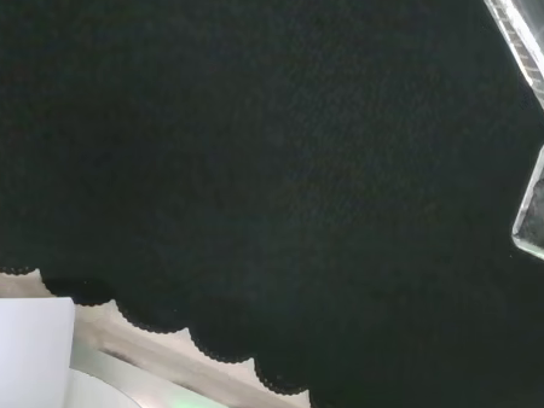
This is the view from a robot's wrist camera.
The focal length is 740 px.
the spot at (44, 10) depth = 0.284 m
distance camera to the spot at (497, 39) = 0.291 m
point-to-point distance the spot at (352, 208)–the spot at (313, 5) = 0.092 m
depth reading for the spot at (335, 118) = 0.307 m
